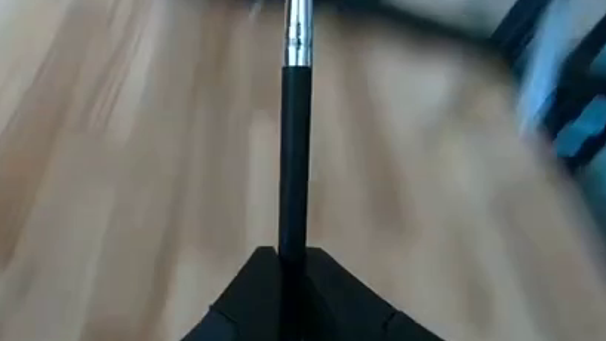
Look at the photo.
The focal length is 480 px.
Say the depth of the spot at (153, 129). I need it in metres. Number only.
0.34
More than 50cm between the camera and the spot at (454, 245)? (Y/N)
N
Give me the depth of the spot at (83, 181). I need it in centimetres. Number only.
29
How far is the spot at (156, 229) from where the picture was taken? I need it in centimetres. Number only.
28
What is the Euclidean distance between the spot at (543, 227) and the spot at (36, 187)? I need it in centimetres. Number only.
40
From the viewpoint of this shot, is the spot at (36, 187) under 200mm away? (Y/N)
N
